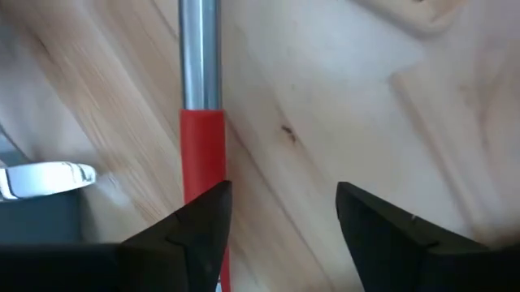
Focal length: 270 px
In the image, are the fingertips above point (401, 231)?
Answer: yes
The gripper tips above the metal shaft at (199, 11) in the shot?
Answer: no
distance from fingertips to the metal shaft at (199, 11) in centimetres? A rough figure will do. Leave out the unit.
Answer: 9
